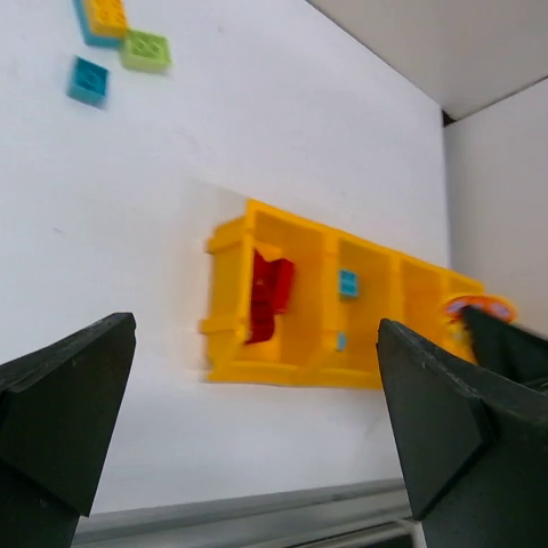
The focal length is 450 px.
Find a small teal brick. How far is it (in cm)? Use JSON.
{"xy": [87, 85], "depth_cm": 41.7}
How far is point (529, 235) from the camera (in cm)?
77.1
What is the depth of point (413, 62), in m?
0.793
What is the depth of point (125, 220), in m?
0.440
